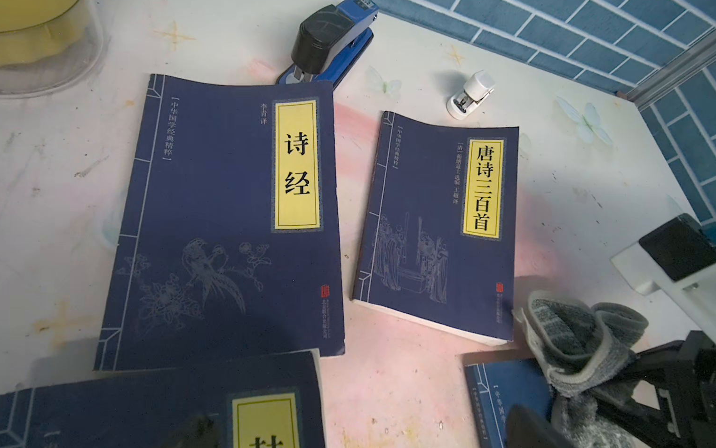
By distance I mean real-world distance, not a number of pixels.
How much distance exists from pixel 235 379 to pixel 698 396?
25.5 cm

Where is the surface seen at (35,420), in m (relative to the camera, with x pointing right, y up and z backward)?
(-0.133, -0.076, -0.129)

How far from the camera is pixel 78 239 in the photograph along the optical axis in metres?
0.180

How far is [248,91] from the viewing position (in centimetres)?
23.6

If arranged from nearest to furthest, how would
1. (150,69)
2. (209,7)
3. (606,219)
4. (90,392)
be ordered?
(90,392) → (150,69) → (209,7) → (606,219)

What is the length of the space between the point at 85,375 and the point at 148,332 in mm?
33

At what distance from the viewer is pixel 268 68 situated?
0.282 m

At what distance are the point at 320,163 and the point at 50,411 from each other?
0.578 feet

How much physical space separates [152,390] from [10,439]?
5.5 cm

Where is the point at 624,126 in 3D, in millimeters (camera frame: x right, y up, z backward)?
(448, 152, -531)

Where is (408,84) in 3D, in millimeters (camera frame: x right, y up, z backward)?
(54, 140, -347)

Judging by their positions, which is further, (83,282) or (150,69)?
(150,69)

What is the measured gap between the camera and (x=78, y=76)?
213 mm

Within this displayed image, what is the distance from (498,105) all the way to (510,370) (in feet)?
0.967

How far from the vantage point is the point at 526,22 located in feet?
1.503

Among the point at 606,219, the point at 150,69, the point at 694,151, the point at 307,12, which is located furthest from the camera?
the point at 694,151

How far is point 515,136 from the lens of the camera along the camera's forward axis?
0.292 meters

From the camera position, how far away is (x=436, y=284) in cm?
24.8

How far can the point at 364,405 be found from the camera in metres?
0.201

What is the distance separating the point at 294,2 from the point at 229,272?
275mm

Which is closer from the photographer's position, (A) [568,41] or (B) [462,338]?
(B) [462,338]

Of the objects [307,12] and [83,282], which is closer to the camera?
[83,282]

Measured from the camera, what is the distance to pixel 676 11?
47.9cm
